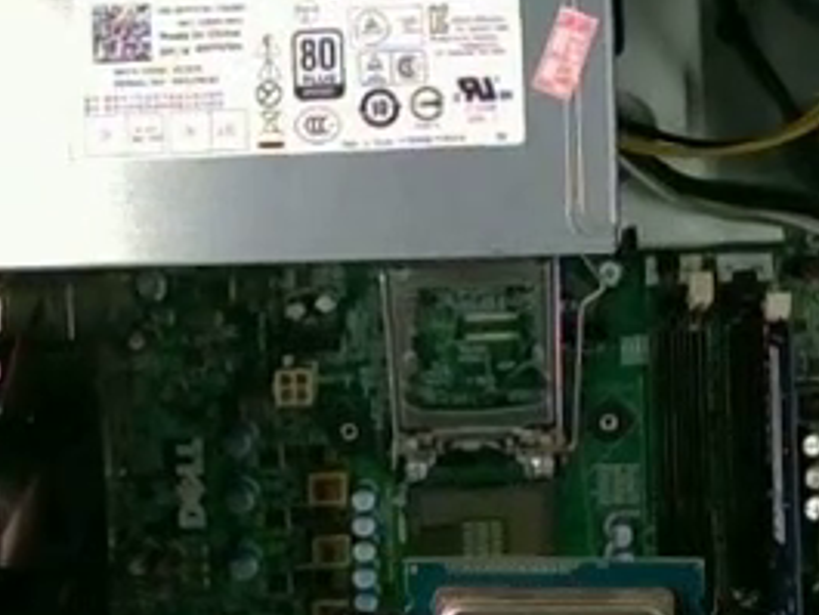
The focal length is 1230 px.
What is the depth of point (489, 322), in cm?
35.4
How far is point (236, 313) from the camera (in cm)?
35.4
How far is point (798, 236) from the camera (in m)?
0.356
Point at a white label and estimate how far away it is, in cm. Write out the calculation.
Position in the image: (242, 29)
Opposite edges: (77, 39), (516, 23)
Span in the image = sqrt((516 - 77)**2 + (39 - 23)**2) = 439 px
Actual span ~ 7.6 cm
Distance from the camera = focal length * actual span / span in the image = 1230 * 7.6 / 439 = 21.3 cm
